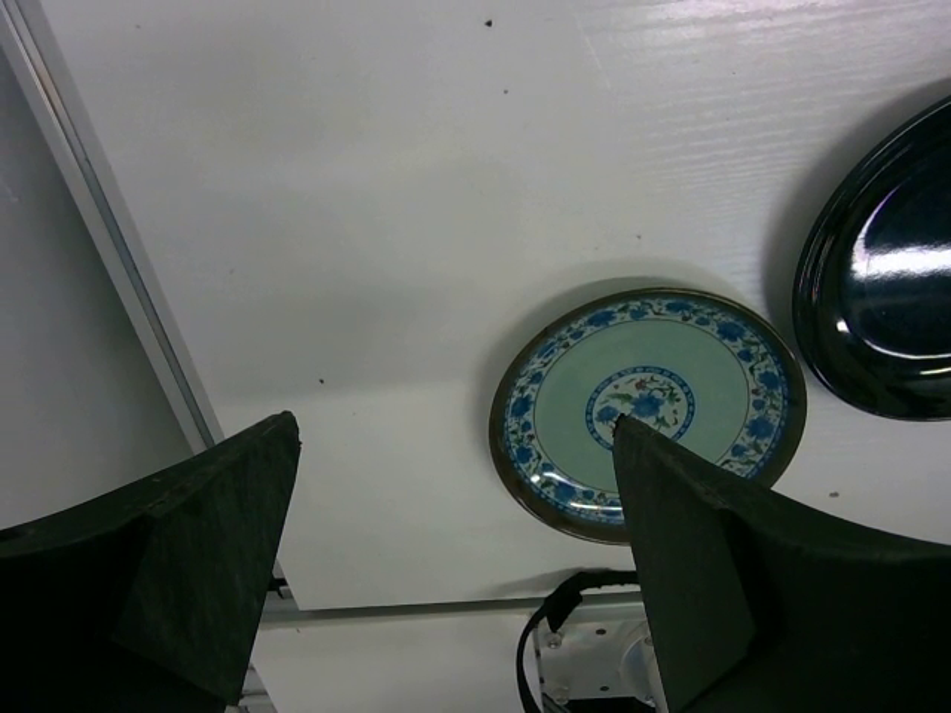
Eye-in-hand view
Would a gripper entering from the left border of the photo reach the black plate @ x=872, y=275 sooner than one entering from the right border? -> no
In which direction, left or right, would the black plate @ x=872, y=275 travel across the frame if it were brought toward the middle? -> left
